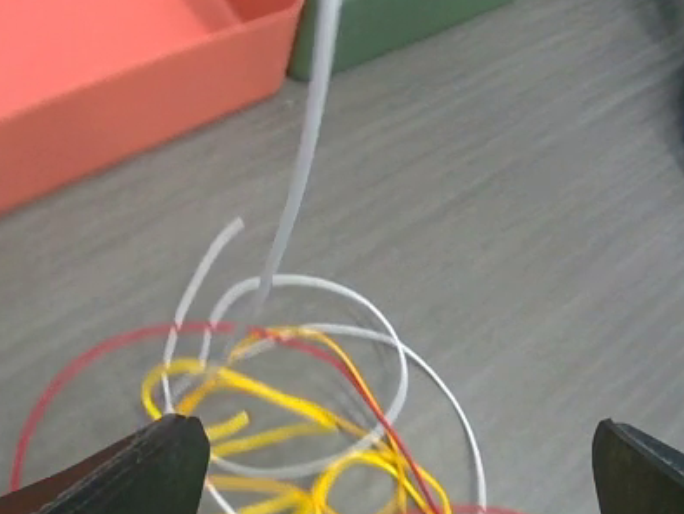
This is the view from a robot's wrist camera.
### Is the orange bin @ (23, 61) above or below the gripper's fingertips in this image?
above

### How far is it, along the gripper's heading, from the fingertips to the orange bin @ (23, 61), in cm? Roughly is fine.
22 cm

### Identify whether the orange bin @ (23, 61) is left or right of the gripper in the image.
left

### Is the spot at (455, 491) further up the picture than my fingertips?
no

